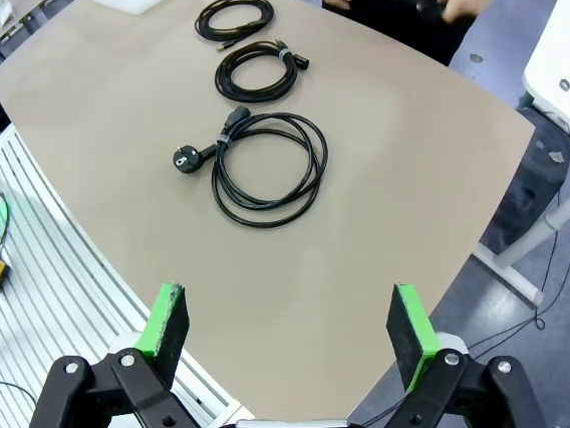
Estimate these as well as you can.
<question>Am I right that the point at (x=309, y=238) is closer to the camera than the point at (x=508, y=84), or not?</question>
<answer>Yes.</answer>
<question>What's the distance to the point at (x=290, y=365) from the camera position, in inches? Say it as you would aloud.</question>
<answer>Fifteen inches.</answer>
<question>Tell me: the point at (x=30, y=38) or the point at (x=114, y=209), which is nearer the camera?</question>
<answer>The point at (x=114, y=209).</answer>
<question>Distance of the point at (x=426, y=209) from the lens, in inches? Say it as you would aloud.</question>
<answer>Eighteen inches.</answer>
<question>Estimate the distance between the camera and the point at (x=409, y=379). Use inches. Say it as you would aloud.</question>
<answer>Four inches.</answer>
